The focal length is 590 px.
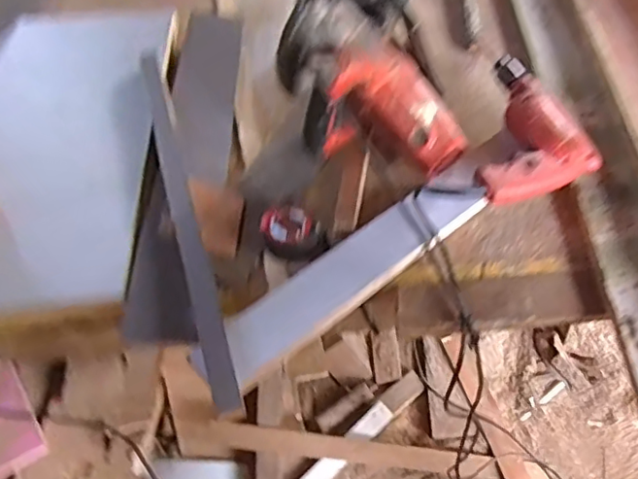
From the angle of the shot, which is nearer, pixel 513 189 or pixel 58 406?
pixel 513 189

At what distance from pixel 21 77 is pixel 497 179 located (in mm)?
723

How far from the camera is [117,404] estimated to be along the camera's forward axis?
1403 mm

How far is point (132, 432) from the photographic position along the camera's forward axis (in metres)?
1.392

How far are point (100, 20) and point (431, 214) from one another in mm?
647

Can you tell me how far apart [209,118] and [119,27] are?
240 mm

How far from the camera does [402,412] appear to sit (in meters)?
1.370

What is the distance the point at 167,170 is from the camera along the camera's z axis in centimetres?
78.8

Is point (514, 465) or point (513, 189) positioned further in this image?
point (514, 465)

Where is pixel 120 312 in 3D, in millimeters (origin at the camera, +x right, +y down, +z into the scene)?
(-216, 87, 714)

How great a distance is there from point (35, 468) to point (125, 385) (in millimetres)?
261

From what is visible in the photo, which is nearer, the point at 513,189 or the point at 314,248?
the point at 513,189

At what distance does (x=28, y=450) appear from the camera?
1400 mm

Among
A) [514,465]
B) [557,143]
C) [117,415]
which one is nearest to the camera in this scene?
[557,143]

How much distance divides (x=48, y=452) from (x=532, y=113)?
126.2cm

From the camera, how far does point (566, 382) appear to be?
52.34 inches

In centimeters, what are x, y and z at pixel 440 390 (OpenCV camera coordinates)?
(30.1, 37.2, 139.9)

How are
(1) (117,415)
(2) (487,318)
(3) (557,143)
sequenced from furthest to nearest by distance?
1. (1) (117,415)
2. (3) (557,143)
3. (2) (487,318)

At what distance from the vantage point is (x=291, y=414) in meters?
1.376

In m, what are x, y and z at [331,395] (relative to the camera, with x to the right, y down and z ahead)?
(0.034, 0.381, 1.411)

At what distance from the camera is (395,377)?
144.2 centimetres

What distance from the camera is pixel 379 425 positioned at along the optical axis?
134.3cm

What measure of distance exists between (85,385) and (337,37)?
1046 mm
